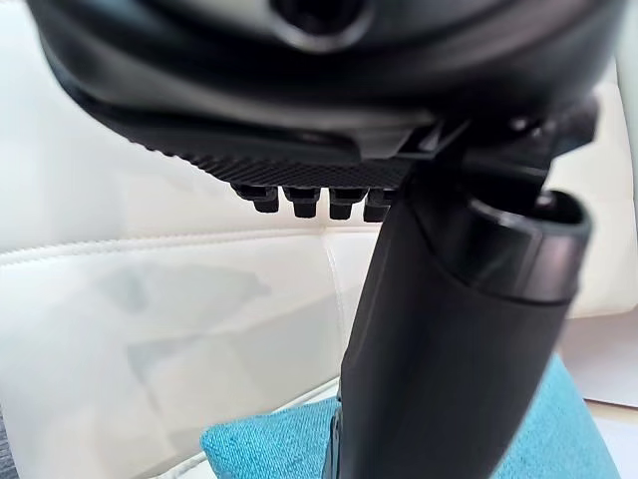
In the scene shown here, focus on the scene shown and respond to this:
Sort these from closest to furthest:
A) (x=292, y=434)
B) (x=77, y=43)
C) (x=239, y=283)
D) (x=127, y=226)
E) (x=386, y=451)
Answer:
(x=77, y=43) < (x=386, y=451) < (x=292, y=434) < (x=127, y=226) < (x=239, y=283)

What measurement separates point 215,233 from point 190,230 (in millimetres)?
19

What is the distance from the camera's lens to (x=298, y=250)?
290 millimetres

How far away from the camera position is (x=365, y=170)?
0.068 meters

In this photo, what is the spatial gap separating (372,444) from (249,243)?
21.8cm

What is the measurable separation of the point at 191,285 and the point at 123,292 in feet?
0.147

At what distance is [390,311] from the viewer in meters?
0.061

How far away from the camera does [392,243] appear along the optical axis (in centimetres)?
6.0

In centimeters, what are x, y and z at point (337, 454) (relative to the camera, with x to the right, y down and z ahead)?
(0.2, 5.9, 8.9)

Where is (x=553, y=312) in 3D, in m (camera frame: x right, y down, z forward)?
(0.038, 0.010, 0.051)

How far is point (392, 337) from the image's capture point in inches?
2.40

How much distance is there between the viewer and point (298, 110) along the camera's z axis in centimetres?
5.0

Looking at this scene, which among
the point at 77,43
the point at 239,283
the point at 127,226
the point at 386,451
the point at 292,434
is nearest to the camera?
the point at 77,43

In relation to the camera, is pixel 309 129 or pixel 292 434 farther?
pixel 292 434

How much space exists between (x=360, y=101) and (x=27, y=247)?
23.1 centimetres

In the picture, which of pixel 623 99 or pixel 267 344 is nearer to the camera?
pixel 267 344

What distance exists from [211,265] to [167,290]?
0.037m

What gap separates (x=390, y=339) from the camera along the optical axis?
0.061 m

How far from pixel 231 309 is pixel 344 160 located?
0.219 meters

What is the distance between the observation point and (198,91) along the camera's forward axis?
48mm

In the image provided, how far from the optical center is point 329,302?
12.07 inches

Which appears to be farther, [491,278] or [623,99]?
[623,99]

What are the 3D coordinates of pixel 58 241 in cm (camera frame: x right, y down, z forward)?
(-17.6, -0.9, 19.0)
